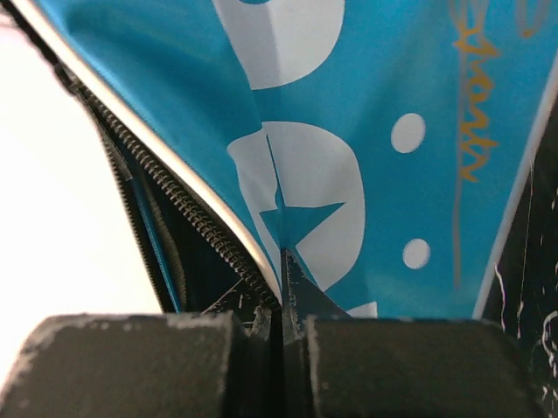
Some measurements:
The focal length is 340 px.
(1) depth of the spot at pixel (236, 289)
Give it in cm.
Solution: 9.7
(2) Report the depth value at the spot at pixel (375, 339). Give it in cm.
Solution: 3.2
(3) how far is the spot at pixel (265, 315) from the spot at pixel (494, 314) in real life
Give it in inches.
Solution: 8.8
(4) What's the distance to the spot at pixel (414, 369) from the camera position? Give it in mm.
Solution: 30
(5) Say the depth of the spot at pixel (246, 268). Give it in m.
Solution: 0.106
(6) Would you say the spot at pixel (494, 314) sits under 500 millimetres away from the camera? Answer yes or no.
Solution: Yes.
